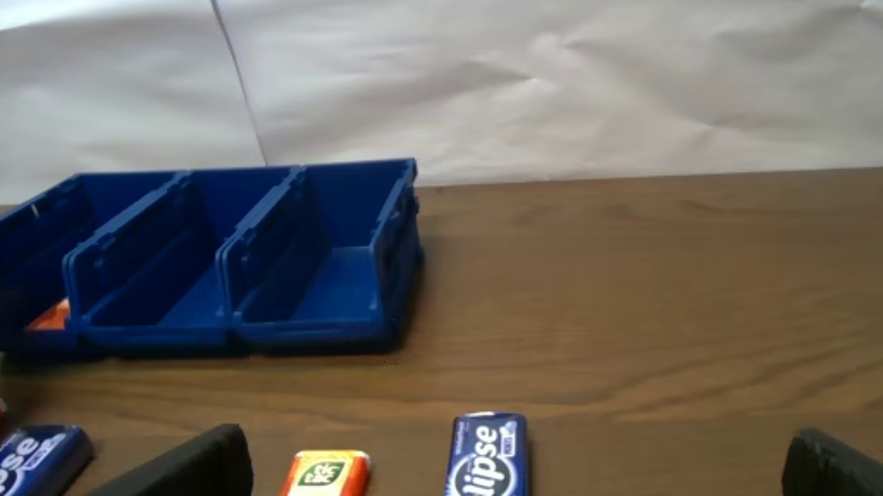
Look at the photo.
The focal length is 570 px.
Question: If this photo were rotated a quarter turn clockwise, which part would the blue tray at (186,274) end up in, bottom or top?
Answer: top

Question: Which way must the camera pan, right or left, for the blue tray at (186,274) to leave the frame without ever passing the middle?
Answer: right

